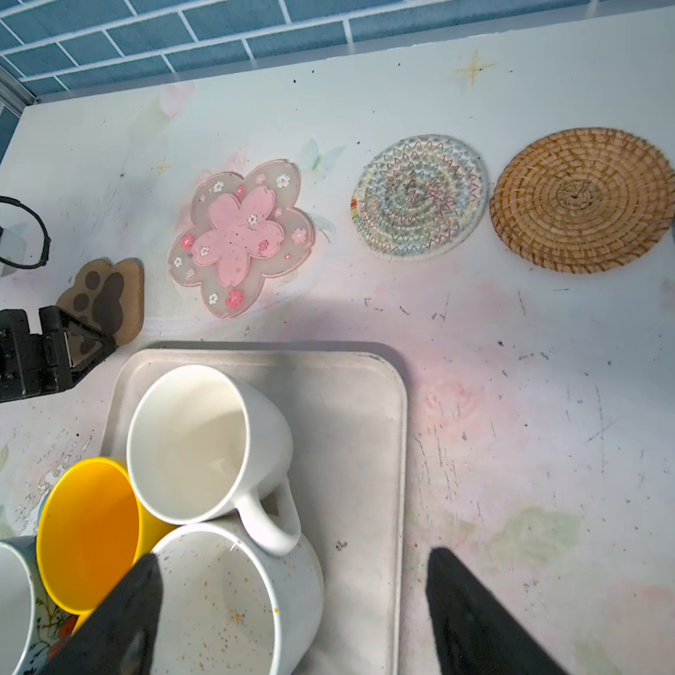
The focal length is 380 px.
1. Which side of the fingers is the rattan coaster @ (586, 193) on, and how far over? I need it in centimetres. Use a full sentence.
I need to move sideways to line up with the rattan coaster @ (586, 193), and the move is 21.2 cm right.
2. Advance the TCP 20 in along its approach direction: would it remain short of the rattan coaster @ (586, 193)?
no
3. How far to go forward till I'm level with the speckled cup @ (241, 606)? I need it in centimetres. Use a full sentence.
The approach-axis offset between the TCP and the speckled cup @ (241, 606) is 11.0 cm.
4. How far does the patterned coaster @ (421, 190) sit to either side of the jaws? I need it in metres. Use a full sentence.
With respect to the gripper tips, the lateral displacement of the patterned coaster @ (421, 190) is 0.114 m right.
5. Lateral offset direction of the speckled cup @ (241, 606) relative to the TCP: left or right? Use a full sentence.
The lateral correction needed for the speckled cup @ (241, 606) is to the left.
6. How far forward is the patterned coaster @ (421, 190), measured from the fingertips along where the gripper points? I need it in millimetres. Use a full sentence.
For the fingertips to be even with the patterned coaster @ (421, 190), the arm must advance 276 mm.
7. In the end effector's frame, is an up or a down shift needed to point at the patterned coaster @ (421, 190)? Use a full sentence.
In the gripper frame, the vertical direction toward the patterned coaster @ (421, 190) is up.
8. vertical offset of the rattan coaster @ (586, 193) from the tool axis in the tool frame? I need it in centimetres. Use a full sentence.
The gripper's vertical error to the rattan coaster @ (586, 193), expressed in its own frame, is 6.1 cm up.
